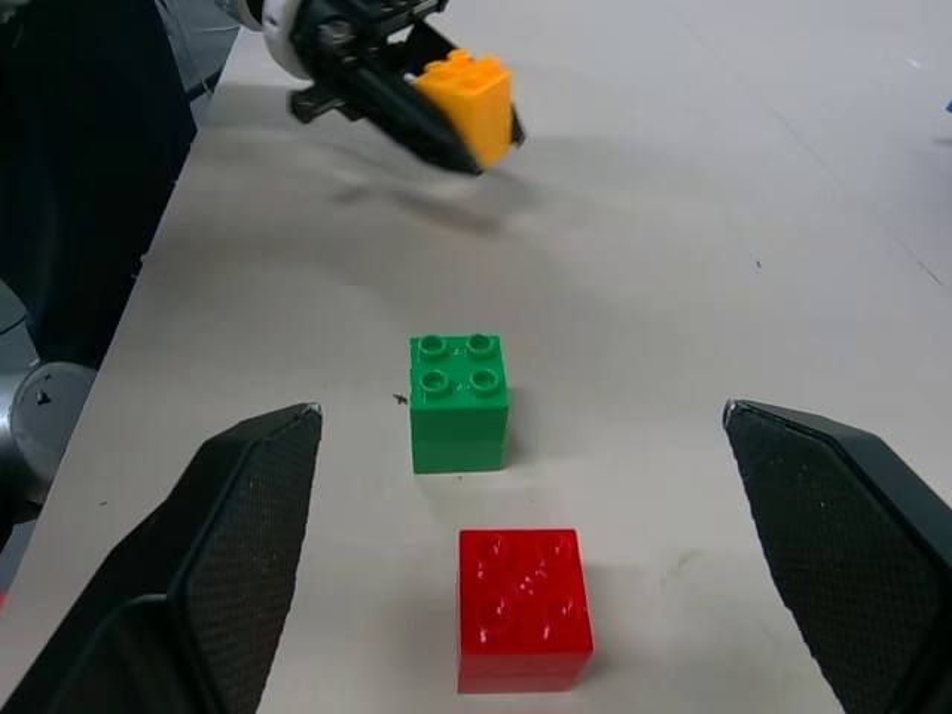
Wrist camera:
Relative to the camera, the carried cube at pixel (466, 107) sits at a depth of 26.5 cm.
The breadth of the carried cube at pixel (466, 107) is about 5.1 cm.
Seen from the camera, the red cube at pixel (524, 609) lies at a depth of 13.8 cm.
